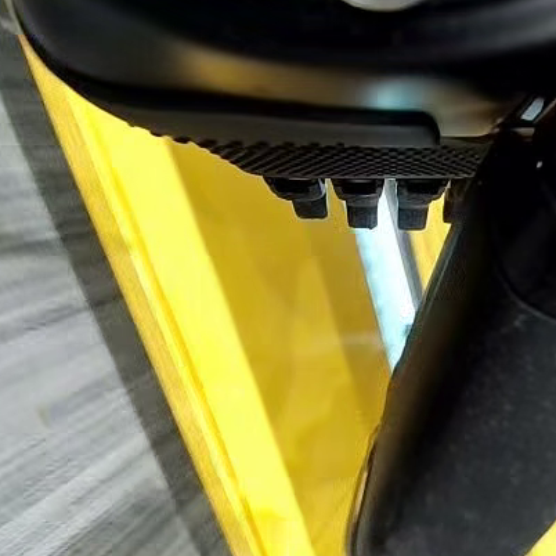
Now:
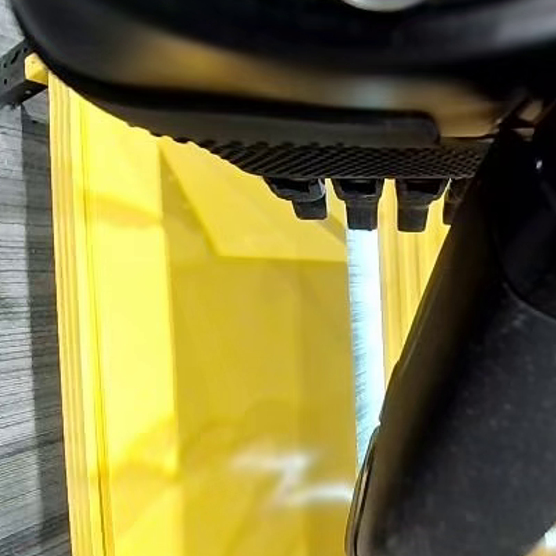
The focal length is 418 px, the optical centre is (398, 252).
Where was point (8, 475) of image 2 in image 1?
[89, 309]
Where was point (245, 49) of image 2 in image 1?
on the gripper
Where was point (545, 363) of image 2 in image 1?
on the gripper
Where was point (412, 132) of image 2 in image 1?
on the gripper
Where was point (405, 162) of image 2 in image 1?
on the gripper
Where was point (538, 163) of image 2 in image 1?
on the gripper
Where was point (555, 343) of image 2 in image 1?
on the gripper
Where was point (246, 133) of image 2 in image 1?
on the gripper
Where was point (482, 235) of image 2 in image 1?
on the gripper
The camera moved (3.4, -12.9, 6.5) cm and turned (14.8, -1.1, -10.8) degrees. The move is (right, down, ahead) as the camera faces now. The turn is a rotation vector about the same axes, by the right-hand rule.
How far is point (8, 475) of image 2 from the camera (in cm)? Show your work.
Match in image 1: (89, 309)
Lens distortion: small
With the camera's turn undone = (89, 309) rotated by (-14.8, 1.1, 10.8) degrees = (70, 360)
Parallax in y = 360 - 475 = -115 px
Pixels from centre = 360 - 252 = 108 px
Depth = (focal length × move down - pixels from centre × move ahead) / parallax = (418 × (-12.9) - 108 × 6.5) / (-115) = (-5392.2 - 702) / (-115) = -6094.2 / (-115) = 53.0 cm
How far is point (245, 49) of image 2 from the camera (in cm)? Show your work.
Match in image 1: it moves with the camera, so can't triangulate
Estimated depth ≈ 4.7 cm
